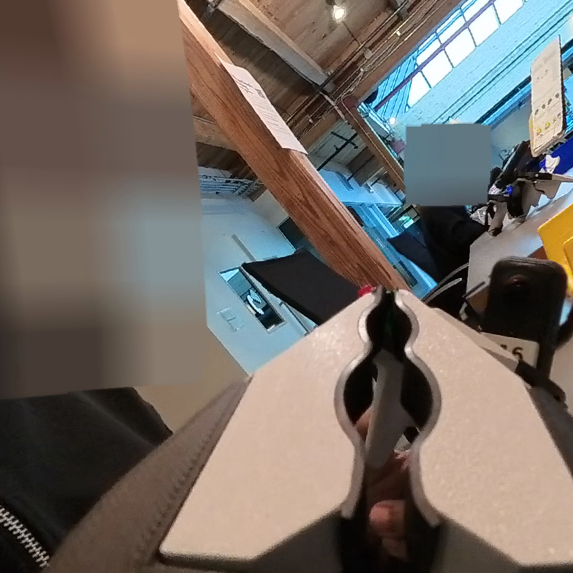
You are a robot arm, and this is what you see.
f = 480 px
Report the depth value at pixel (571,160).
1772 mm

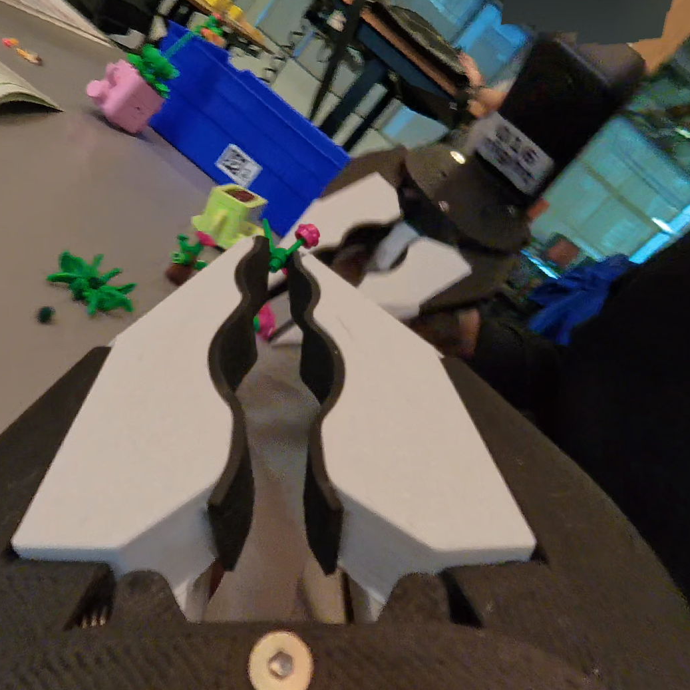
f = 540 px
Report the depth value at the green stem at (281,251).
137 mm

